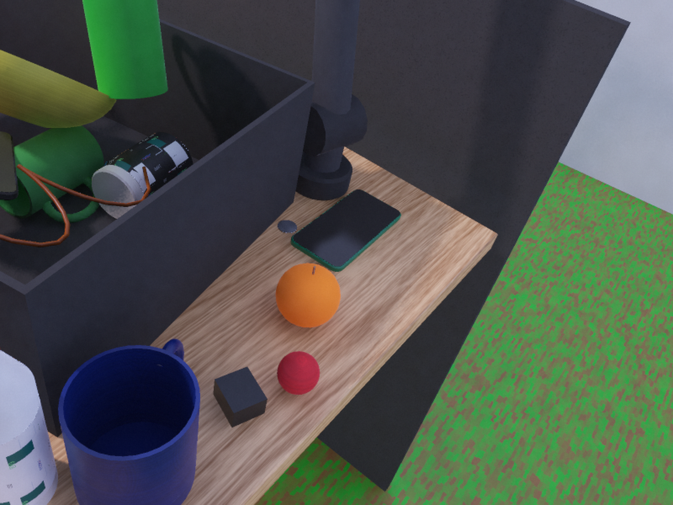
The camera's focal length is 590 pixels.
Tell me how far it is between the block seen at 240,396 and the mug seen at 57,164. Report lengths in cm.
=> 33.5
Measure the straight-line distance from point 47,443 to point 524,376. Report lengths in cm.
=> 164.0
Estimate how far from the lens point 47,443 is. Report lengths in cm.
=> 41.9
